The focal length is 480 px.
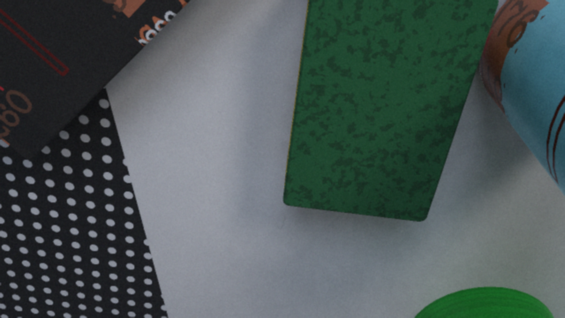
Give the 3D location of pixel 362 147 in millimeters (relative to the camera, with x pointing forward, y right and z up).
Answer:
(197, 32, 5)

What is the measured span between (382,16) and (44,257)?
0.236m

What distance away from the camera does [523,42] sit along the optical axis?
6.53 inches

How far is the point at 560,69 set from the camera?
142 millimetres

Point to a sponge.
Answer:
[380, 102]

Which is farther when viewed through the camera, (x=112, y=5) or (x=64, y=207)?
(x=64, y=207)

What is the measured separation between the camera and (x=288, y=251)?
271 millimetres

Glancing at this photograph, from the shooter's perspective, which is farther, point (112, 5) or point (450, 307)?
point (450, 307)

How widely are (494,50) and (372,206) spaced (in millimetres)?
79

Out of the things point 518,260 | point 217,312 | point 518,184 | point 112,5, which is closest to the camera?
point 112,5

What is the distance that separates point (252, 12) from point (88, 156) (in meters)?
0.114

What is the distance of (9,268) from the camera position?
0.956ft

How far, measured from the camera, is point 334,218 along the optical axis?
25.7 cm

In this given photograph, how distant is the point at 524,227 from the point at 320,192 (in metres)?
0.120

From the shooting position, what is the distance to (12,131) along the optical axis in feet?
0.683

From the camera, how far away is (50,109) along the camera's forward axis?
20.1 centimetres

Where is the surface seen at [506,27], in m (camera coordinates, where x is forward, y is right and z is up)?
(0.181, 0.084, 0.049)

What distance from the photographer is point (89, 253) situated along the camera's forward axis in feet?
0.923
